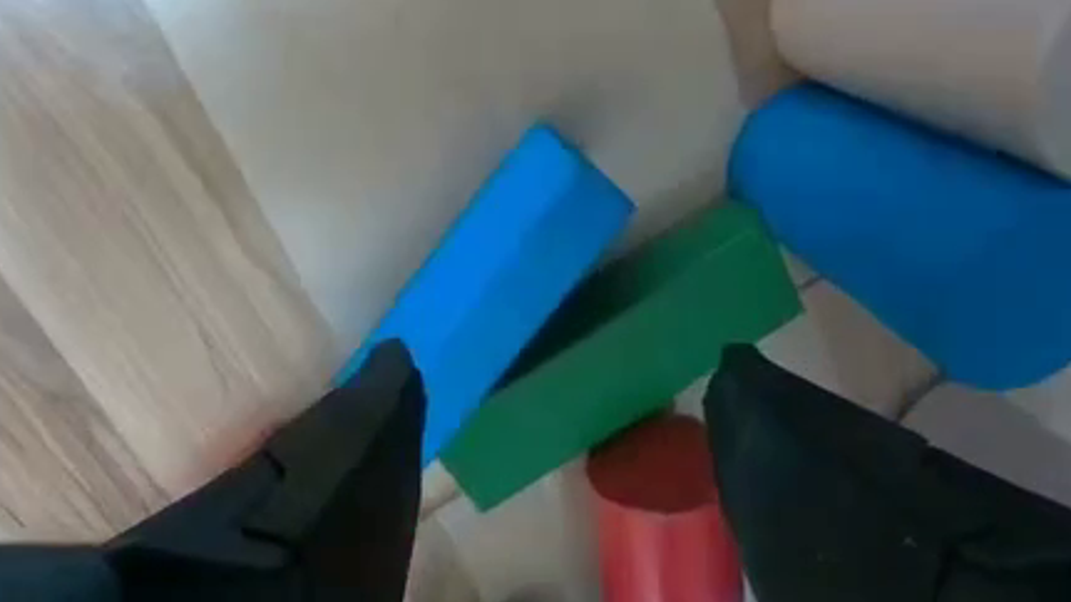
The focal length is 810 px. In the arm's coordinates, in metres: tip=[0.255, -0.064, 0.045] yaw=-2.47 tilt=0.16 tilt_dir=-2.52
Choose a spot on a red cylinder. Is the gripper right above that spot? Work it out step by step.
Red cylinder: pixel (669, 560)
Where the gripper would land: (528, 318)
Offset right in the picture ≈ 0.027 m
Offset up in the picture ≈ -0.050 m
Picture right, in the arm's axes = (cos(yaw), sin(yaw)) = (cos(-2.47), sin(-2.47)) = (-0.783, -0.622)
Picture up, in the arm's axes = (-sin(yaw), cos(yaw)) = (0.622, -0.783)
Move = offset right × picture right + offset up × picture up = 0.027 × (-0.783, -0.622) + (-0.050) × (0.622, -0.783) = (-0.052, 0.022) m
Goal = tip + move = (0.255, -0.064) + (-0.052, 0.022) = (0.203, -0.042) m
Distance to move = √((-0.052)² + 0.022²) = 0.056 m
Lined up (within 0.02 m)? 0.056 ≥ 0.02, so no
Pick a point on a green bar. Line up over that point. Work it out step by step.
Green bar: pixel (697, 292)
Where the gripper would land: (528, 318)
Offset right in the picture ≈ 0.033 m
Offset up in the picture ≈ -0.002 m
Picture right, in the arm's axes = (cos(yaw), sin(yaw)) = (cos(-2.47), sin(-2.47)) = (-0.783, -0.622)
Picture up, in the arm's axes = (-sin(yaw), cos(yaw)) = (0.622, -0.783)
Move = offset right × picture right + offset up × picture up = 0.033 × (-0.783, -0.622) + (-0.002) × (0.622, -0.783) = (-0.027, -0.019) m
Goal = tip + move = (0.255, -0.064) + (-0.027, -0.019) = (0.228, -0.083) m
Distance to move = √((-0.027)² + (-0.019)²) = 0.033 m
Lined up already (within 0.02 m)? 0.033 ≥ 0.02, so no
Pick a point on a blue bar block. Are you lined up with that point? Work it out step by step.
Blue bar block: pixel (547, 212)
Where the gripper would land: (528, 318)
Offset right in the picture ≈ 0.003 m
Offset up in the picture ≈ 0.018 m
Picture right, in the arm's axes = (cos(yaw), sin(yaw)) = (cos(-2.47), sin(-2.47)) = (-0.783, -0.622)
Picture up, in the arm's axes = (-sin(yaw), cos(yaw)) = (0.622, -0.783)
Move = offset right × picture right + offset up × picture up = 0.003 × (-0.783, -0.622) + 0.018 × (0.622, -0.783) = (0.009, -0.016) m
Goal = tip + move = (0.255, -0.064) + (0.009, -0.016) = (0.264, -0.080) m
Distance to move = √(0.009² + (-0.016)²) = 0.018 m
Lined up (within 0.02 m)? 0.018 < 0.02, so yes
